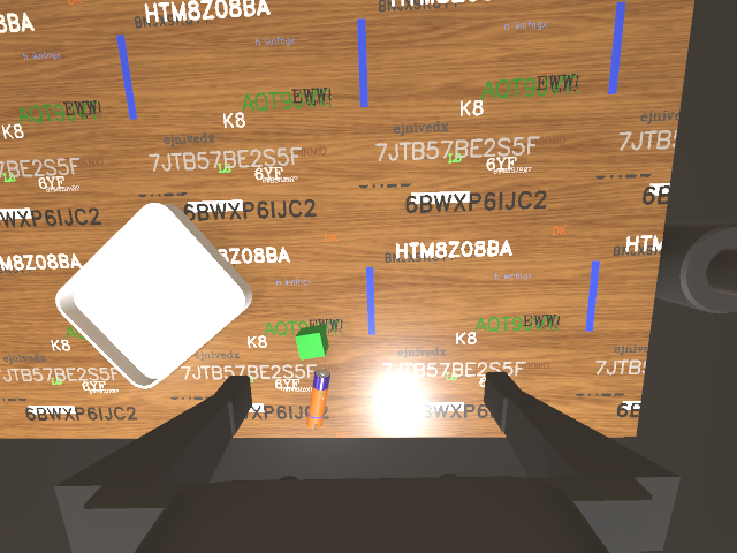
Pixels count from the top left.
- Give me the direct distance from the battery at (318,399) to the tray at (153,295). [centimeters] Answer in JSON.
- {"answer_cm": 21.9}
- Looking at this photo, what's the depth of the cube at (312,342) (centimeters)? Answer in JSON.
- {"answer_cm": 31.9}
- Is the battery at (318,399) nearer than 83 centimetres to the camera or not? Answer in JSON.
- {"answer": true}
- Seen from the camera, which is farther off, the spot at pixel (531,100) or the tray at (153,295)? Answer in JSON.
- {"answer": "tray at (153,295)"}
- Is the spot at pixel (544,203) less than 20 centimetres from the camera? Answer in JSON.
- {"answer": false}
